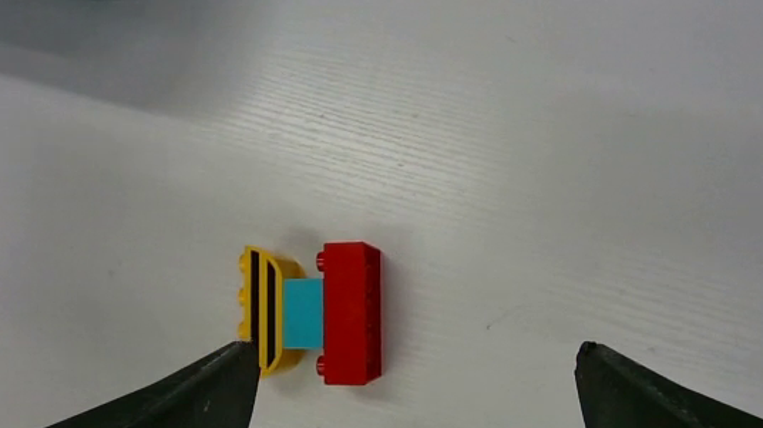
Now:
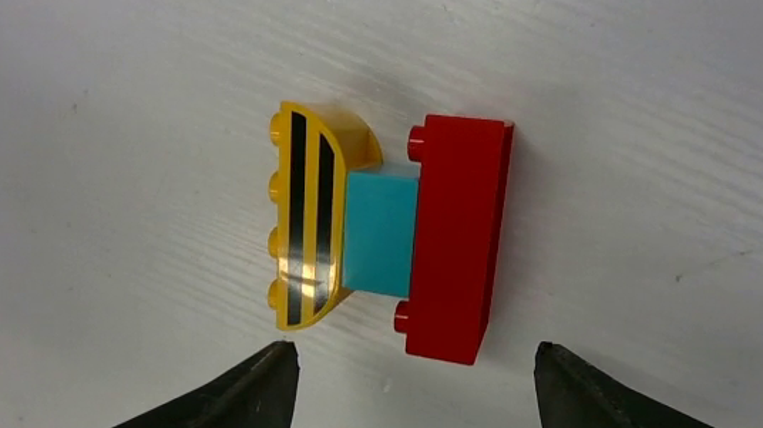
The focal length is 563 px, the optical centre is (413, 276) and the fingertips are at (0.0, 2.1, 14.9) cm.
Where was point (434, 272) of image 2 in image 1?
[336, 331]
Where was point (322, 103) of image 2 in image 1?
[268, 248]
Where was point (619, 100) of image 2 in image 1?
[435, 231]
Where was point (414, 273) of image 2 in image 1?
[325, 334]
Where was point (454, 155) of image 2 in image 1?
[342, 263]
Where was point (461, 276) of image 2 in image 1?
[352, 331]
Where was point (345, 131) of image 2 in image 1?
[282, 261]
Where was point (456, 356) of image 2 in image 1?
[354, 381]
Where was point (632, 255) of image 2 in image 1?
[459, 317]
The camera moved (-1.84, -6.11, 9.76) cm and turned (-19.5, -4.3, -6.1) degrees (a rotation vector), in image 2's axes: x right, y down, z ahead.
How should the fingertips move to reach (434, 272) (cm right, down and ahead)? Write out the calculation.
In image 1: (336, 331)
Lens distortion: small
With the camera's turn undone = (336, 331) rotated by (19.5, 4.3, 6.1) degrees = (382, 131)
Parallax in y = 131 - 272 = -141 px
Pixels from centre = 131 - 276 = -145 px
Depth = (focal length × move down - pixels from centre × move ahead) / parallax = (563 × (-6.11) - (-145) × 9.76) / (-141) = (-3439.93 - (-1415.2)) / (-141) = -2024.73 / (-141) = 14.4 cm
Right of the camera = (x - centre x) × depth / focal length = (434 - 413) × 14.4 / 563 = 0.5 cm
Down from the camera = (y - centre y) × depth / focal length = (272 - 276) × 14.4 / 563 = -0.1 cm
Offset = (right, down, depth) - fingertips = (0.5, -0.1, 14.4) - (0.0, 2.1, 14.9) = (0.5, -2.2, -0.5) cm
Would closing now pinch that exact spot? no
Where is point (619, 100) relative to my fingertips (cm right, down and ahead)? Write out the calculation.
In image 1: (435, 231)
Lens distortion: small
With the camera's turn undone = (435, 231) rotated by (19.5, 4.3, 6.1) degrees = (498, 29)
Parallax in x = 498 - 619 = -121 px
Pixels from centre = 498 - 413 = 85 px
Depth = (focal length × move right - pixels from centre × move ahead) / parallax = (563 × (-1.84) - 85 × 9.76) / (-121) = (-1035.92 - 829.6) / (-121) = -1865.52 / (-121) = 15.4 cm
Right of the camera = (x - centre x) × depth / focal length = (619 - 413) × 15.4 / 563 = 5.6 cm
Down from the camera = (y - centre y) × depth / focal length = (100 - 276) × 15.4 / 563 = -4.8 cm
Offset = (right, down, depth) - fingertips = (5.6, -4.8, 15.4) - (0.0, 2.1, 14.9) = (5.6, -6.9, 0.5) cm
Would closing now pinch that exact spot? no
